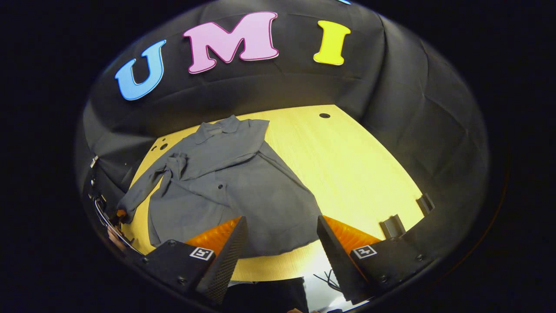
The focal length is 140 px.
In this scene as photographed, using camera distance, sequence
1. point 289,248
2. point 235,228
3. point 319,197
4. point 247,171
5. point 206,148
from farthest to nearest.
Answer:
1. point 206,148
2. point 247,171
3. point 319,197
4. point 289,248
5. point 235,228

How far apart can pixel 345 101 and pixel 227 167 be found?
2.359 ft

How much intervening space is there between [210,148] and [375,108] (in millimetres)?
833

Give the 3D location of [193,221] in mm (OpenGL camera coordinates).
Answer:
(-215, -177, -273)

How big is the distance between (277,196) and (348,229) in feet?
0.787

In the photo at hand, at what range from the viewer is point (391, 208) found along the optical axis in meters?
0.263

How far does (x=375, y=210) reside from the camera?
0.889ft

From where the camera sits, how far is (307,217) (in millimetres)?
284

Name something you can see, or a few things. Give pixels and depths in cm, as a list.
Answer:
- grey button-up shirt (226, 187): 33.9 cm
- yellow wooden table (347, 165): 38.9 cm

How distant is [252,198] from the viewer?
0.325m

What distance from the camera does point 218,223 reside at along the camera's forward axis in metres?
0.274

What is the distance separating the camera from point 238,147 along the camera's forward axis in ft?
1.527

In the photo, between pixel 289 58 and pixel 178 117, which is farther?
pixel 178 117

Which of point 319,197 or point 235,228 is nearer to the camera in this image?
point 235,228

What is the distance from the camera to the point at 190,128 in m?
0.651

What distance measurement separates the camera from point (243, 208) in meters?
0.300

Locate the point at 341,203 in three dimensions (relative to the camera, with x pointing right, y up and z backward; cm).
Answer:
(15.2, -12.0, -30.2)

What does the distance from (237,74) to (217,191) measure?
49.2 centimetres
